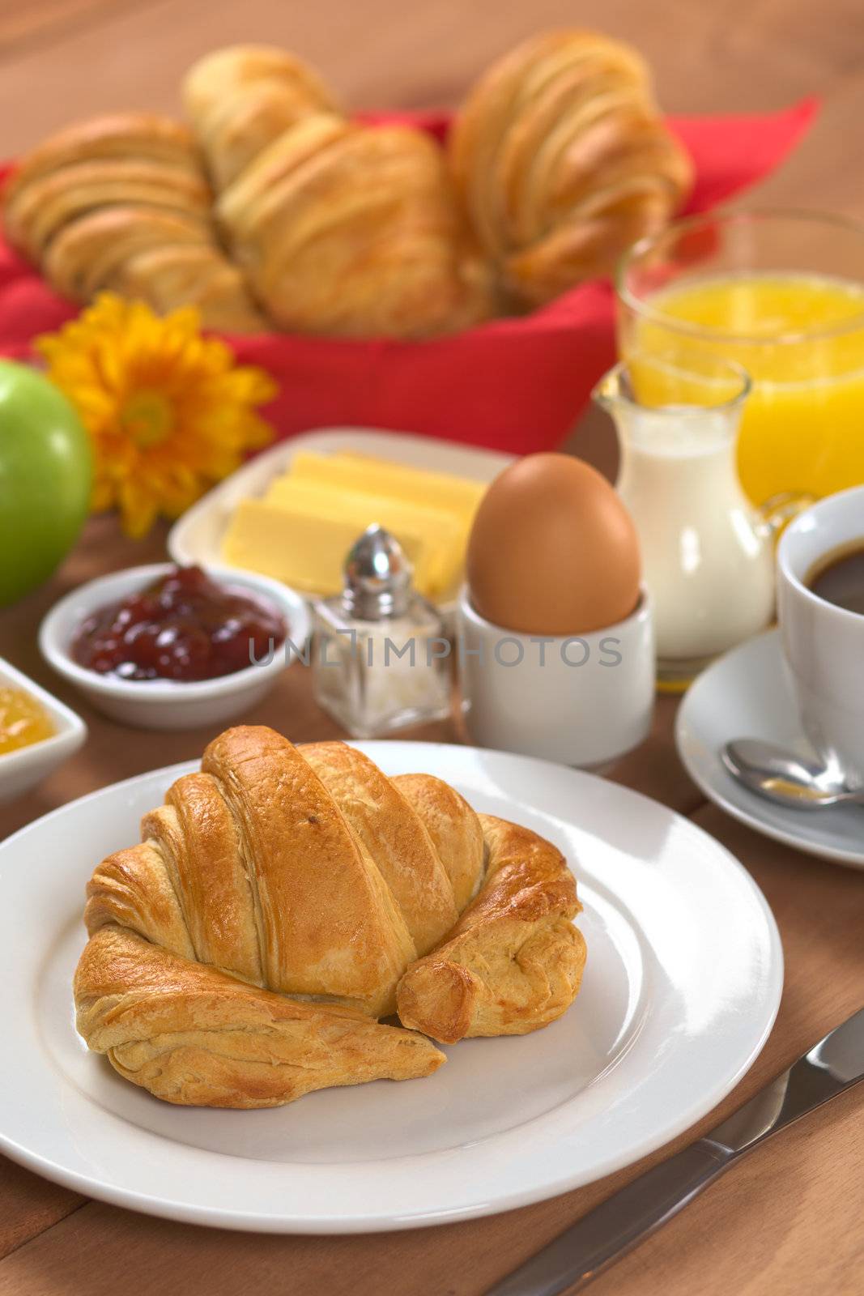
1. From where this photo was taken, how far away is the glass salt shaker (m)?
Roughly 0.608 m.
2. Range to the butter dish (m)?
Roughly 0.711 m.
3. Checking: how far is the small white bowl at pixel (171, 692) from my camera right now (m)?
Roughly 0.596 m.
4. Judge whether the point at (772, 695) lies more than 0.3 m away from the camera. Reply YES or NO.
YES.
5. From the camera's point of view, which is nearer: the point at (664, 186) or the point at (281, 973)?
The point at (281, 973).
